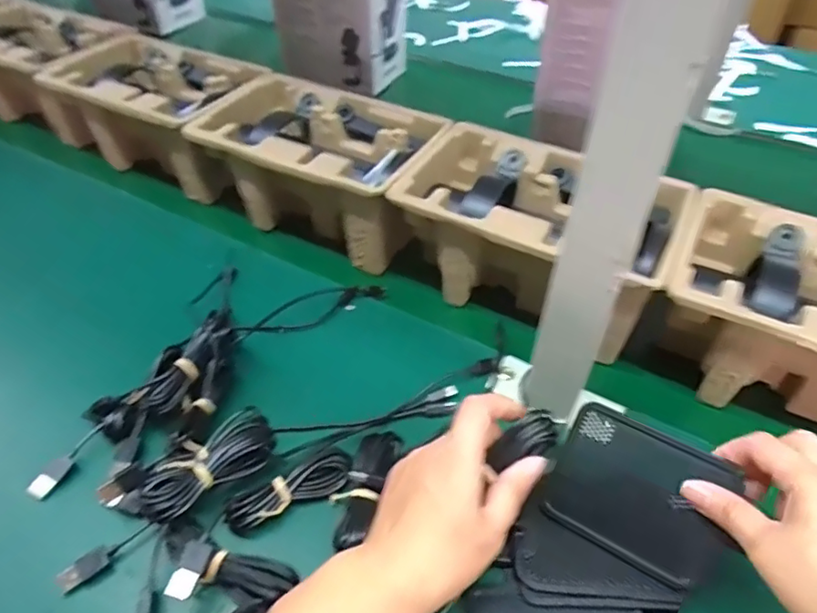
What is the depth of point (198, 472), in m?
0.38
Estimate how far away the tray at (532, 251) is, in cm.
50.7
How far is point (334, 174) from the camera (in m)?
0.54
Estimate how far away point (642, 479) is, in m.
0.34
